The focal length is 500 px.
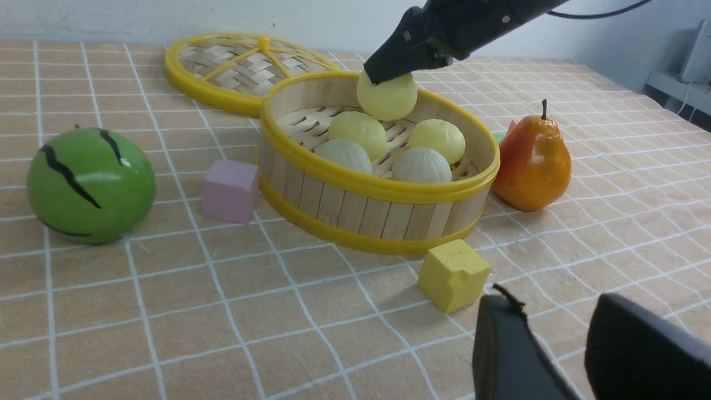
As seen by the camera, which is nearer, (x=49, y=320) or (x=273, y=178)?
(x=49, y=320)

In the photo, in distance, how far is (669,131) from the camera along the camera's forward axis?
80.0 cm

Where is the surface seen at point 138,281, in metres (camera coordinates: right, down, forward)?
(-0.140, 0.048, 0.322)

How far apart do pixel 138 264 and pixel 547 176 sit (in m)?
0.35

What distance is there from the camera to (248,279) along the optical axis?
344mm

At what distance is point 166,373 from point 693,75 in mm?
1243

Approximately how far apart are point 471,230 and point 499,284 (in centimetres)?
6.5

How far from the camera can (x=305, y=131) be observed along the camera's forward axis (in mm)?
482

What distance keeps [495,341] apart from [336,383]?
213mm

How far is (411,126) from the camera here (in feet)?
1.79

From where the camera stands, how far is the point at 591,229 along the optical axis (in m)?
0.49

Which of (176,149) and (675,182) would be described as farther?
(675,182)

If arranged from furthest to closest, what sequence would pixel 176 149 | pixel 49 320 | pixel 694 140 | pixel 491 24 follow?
pixel 694 140
pixel 176 149
pixel 491 24
pixel 49 320

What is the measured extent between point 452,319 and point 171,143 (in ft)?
0.99

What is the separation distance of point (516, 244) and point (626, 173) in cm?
27.3

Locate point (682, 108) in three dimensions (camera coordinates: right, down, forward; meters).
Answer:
(0.713, -0.215, 1.108)

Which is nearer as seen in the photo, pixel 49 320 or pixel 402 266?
pixel 49 320

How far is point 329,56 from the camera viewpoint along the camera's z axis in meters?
0.77

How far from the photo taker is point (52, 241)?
13.20 inches

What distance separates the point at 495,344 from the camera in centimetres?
9.3

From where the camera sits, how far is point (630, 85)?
1176 millimetres

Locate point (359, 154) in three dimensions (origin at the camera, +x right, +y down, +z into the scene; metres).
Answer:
(0.001, -0.041, 0.398)

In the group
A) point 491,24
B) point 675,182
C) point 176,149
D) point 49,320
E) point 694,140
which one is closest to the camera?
point 49,320
